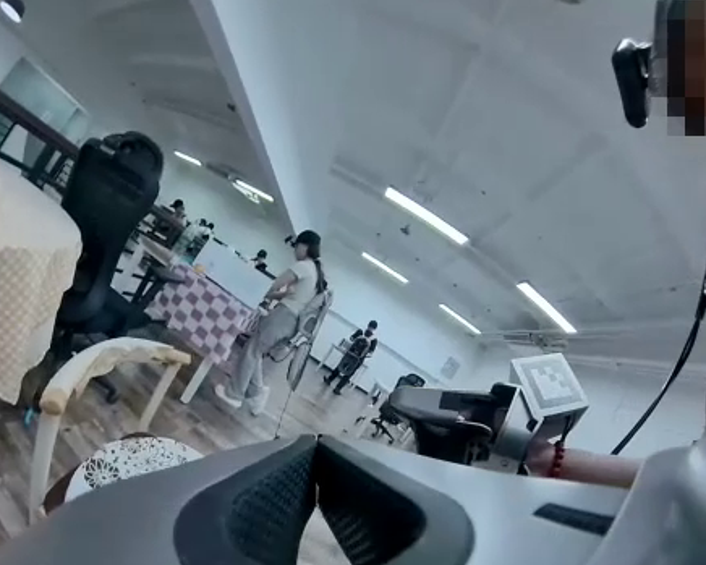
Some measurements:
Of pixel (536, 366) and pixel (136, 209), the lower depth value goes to pixel (536, 366).
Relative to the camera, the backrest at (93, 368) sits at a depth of 236 mm.
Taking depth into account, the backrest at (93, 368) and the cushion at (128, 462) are 248 mm apart.
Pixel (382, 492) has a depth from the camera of 61 mm.
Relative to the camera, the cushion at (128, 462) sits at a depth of 289 mm.
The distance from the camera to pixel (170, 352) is 442 mm.
